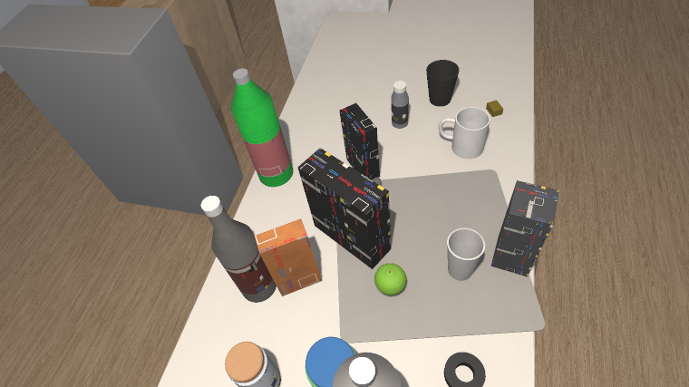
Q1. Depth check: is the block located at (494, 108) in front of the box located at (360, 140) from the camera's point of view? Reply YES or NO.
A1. NO

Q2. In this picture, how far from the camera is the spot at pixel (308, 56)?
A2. 1.38 meters

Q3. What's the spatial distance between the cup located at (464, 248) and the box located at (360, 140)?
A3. 0.30 meters

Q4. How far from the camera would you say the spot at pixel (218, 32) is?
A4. 2.31 meters

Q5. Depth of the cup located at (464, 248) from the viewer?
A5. 0.89 meters

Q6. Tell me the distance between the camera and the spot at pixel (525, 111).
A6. 1.15 meters

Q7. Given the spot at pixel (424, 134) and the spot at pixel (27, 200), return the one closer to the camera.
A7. The spot at pixel (424, 134)

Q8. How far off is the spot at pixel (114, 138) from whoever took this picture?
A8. 1.67 meters

